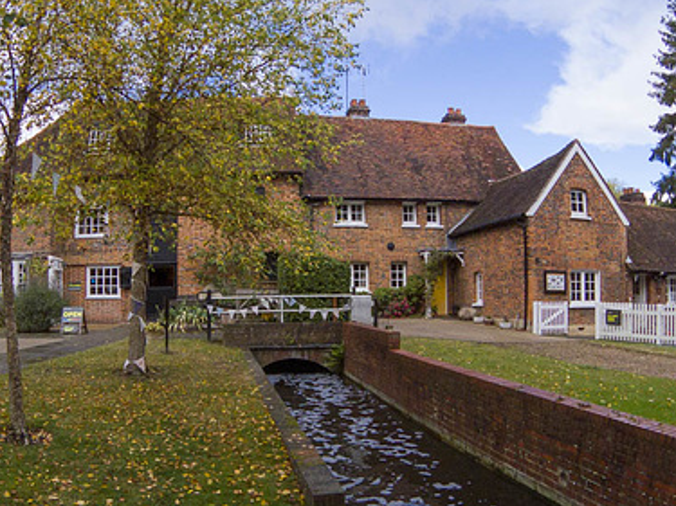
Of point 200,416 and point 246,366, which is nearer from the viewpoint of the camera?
point 200,416

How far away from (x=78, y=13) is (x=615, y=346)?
15444mm

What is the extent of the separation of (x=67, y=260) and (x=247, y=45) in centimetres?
1946

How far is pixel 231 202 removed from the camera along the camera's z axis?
1231cm

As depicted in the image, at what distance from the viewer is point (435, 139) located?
34.4 metres

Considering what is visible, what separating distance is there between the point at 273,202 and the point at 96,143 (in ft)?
11.1

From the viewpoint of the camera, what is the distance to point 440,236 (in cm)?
3100

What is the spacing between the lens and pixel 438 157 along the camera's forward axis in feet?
110

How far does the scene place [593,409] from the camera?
777cm

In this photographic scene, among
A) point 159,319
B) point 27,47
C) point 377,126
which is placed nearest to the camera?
point 27,47

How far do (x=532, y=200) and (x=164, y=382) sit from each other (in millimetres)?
17202

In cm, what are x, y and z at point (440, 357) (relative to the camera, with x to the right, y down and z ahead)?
(224, 231, 1555)

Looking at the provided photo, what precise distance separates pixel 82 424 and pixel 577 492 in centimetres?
612

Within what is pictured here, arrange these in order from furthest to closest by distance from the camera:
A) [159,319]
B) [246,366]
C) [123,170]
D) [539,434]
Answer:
1. [159,319]
2. [246,366]
3. [123,170]
4. [539,434]

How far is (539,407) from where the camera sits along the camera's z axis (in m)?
8.65

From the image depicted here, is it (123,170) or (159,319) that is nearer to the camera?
(123,170)

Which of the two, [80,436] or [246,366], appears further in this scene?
[246,366]

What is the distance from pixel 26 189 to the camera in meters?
11.8

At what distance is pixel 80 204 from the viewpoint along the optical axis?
39.5ft

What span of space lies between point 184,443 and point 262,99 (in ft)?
22.7

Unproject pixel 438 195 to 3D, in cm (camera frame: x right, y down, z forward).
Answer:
(434, -247, 3115)

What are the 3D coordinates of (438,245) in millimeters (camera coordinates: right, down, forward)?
(4315, -281, 30810)

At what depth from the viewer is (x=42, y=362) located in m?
15.0
